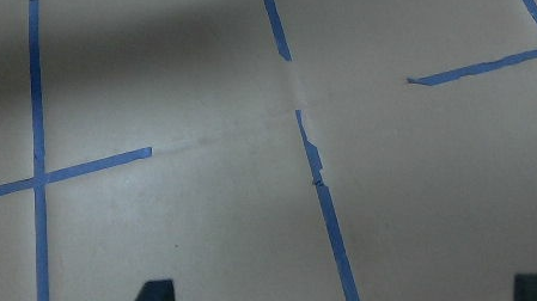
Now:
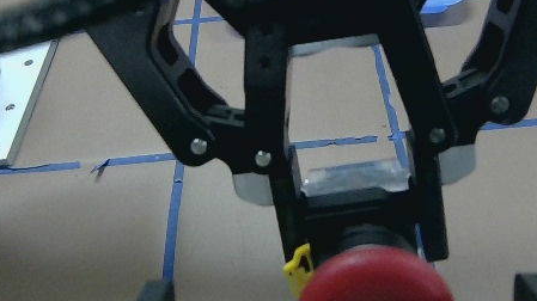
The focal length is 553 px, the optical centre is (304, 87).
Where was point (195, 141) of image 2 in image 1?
moved
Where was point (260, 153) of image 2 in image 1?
moved
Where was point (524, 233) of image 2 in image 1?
out of view
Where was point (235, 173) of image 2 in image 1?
moved
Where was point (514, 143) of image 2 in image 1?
out of view
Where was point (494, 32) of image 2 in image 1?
moved
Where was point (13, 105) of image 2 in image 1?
out of view
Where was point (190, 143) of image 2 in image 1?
moved
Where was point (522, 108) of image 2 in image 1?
moved
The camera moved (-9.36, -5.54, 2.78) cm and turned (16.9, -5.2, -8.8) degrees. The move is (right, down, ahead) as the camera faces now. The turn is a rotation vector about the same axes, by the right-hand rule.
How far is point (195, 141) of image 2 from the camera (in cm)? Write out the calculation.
Same point in image 1: it moved, so can't triangulate
Depth ≈ 16.4 cm
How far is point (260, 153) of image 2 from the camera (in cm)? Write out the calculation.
Same point in image 1: it moved, so can't triangulate
Depth ≈ 16.5 cm
